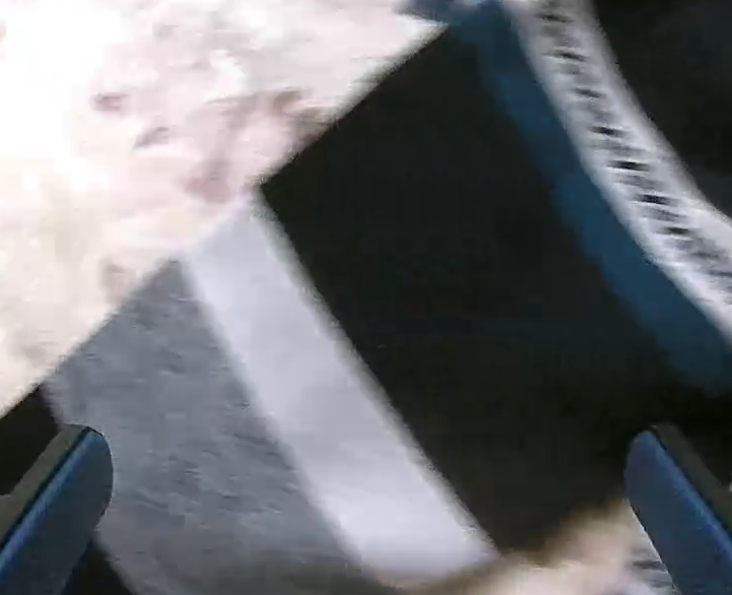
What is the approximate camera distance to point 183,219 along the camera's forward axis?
0.20m

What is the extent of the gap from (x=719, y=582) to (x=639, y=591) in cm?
8.2

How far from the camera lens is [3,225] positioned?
203 mm

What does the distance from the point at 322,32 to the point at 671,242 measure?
14.6cm

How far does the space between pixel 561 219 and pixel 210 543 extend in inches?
4.89

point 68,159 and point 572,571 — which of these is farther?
point 68,159

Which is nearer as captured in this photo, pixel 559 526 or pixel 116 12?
pixel 559 526

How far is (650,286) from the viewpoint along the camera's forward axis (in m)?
0.15

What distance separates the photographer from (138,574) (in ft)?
0.50

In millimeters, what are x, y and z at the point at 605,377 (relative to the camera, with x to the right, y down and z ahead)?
(59, 21, 146)

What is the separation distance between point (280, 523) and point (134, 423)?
0.158 ft

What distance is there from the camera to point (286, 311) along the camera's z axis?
0.522ft

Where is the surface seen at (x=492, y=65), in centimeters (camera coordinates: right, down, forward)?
(3.7, -6.6, 16.7)

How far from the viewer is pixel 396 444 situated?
0.15m

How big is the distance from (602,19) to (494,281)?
0.292 ft

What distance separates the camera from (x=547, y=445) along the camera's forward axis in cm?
14.7

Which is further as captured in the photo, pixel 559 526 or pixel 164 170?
pixel 164 170

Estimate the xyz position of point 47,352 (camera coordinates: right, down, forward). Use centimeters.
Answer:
(-10.5, 2.0, 18.5)

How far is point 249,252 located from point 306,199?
0.02 m

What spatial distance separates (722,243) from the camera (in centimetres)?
14.6

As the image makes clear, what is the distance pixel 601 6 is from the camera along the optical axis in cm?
16.5
